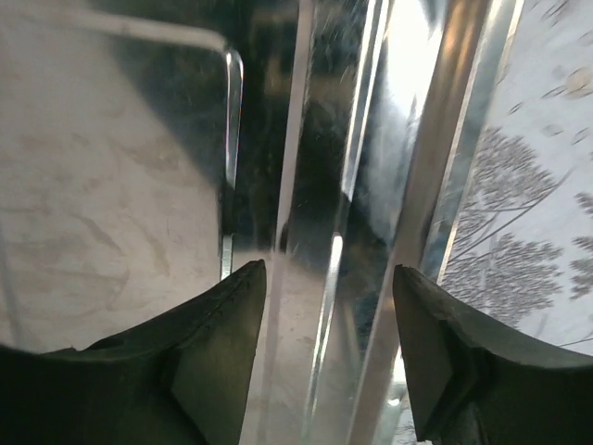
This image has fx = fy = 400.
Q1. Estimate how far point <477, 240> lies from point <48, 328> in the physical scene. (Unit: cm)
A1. 18.6cm

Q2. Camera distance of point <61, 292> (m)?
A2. 0.171m

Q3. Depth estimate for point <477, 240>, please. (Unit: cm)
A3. 16.1cm

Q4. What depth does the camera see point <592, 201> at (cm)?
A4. 15.4cm

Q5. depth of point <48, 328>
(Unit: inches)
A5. 7.0in

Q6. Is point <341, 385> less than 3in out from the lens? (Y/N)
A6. N

